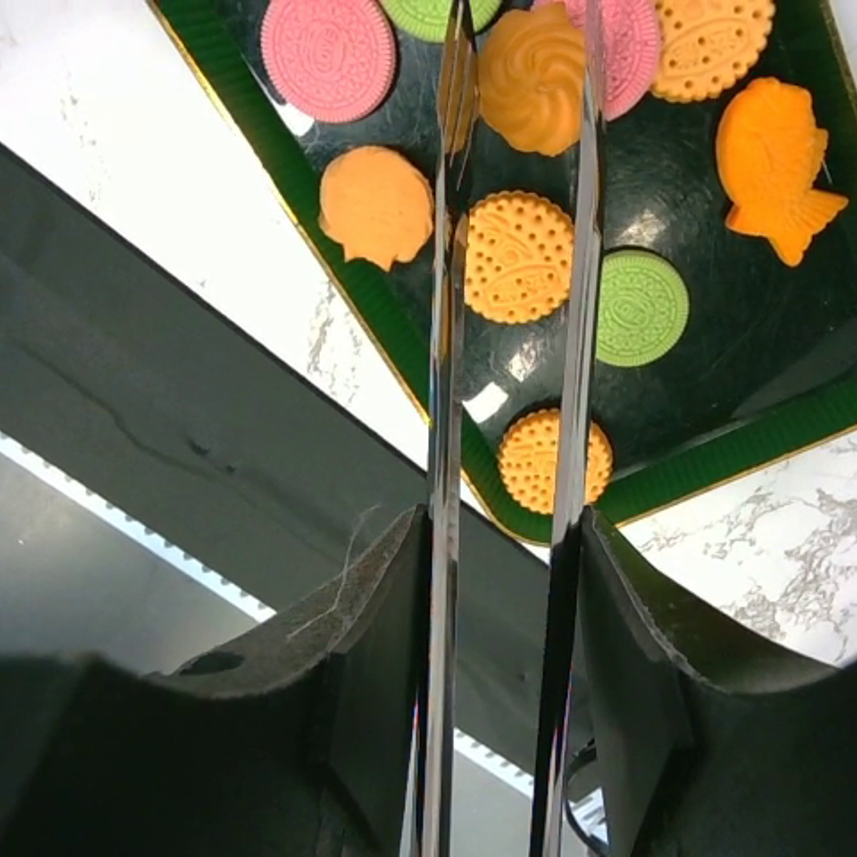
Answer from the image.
**Question:** In the photo, is the round pink cookie near (x=327, y=49) further right or further left than the ridged orange cookie near (x=713, y=36)?
(a) right (b) left
**Answer:** (b)

**Question:** For a robot that picked up the round pink cookie near (x=327, y=49), which way would it carry it to reach the orange fish-shaped cookie near (x=772, y=143), left or right in the frame?
(a) right (b) left
**Answer:** (a)

**Question:** Assess: does a 32 cm forward motion of the gripper leave the fingertips short of the orange fish-shaped cookie near (x=772, y=143)?
(a) Yes (b) No
**Answer:** (b)

**Question:** Moving the gripper 20 cm ahead, are its fingertips carried past the round pink cookie near (x=327, y=49)?
(a) Yes (b) No
**Answer:** (a)

